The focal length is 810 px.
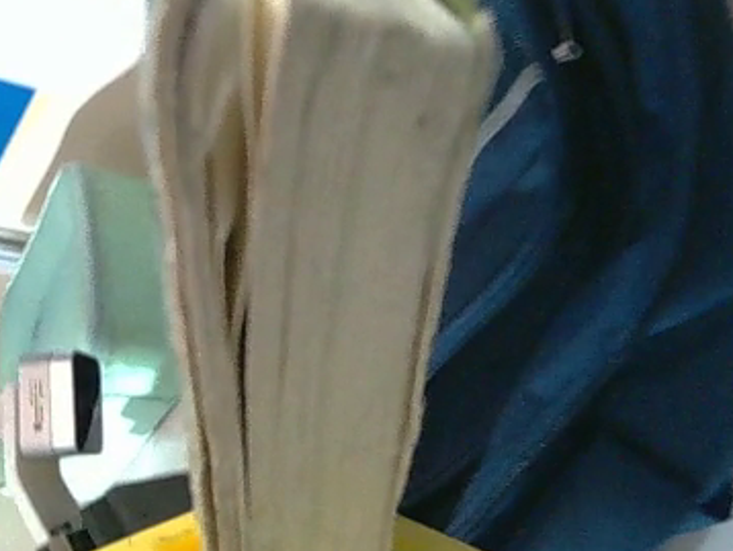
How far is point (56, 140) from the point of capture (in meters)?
0.748

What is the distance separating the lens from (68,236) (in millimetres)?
658

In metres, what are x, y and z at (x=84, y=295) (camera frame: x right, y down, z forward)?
(-0.214, 0.015, 0.592)

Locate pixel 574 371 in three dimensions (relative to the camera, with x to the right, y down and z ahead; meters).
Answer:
(0.061, 0.029, 0.249)

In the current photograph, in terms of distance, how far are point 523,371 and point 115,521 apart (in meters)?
0.140

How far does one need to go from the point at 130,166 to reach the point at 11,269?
0.214 meters

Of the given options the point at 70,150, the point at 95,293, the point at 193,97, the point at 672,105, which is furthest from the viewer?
the point at 70,150

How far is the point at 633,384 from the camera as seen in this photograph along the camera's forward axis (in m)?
0.259

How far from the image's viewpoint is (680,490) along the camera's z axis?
256 mm

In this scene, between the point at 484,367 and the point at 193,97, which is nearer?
the point at 193,97

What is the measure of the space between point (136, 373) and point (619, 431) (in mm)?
420

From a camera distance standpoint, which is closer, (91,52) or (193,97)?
(193,97)

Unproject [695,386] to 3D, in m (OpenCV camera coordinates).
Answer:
(0.100, 0.034, 0.259)

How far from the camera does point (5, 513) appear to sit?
0.777 meters

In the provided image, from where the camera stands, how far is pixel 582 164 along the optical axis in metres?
0.270

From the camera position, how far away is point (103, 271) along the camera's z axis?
60.6 centimetres

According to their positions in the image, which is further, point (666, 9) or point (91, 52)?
point (91, 52)

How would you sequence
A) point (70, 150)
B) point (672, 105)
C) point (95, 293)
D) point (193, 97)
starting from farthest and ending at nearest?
point (70, 150), point (95, 293), point (672, 105), point (193, 97)

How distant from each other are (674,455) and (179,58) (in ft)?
0.809

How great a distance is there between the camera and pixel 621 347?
0.241m

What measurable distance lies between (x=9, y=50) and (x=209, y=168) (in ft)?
2.221

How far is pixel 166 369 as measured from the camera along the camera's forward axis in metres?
0.607

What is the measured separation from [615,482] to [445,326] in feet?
0.261
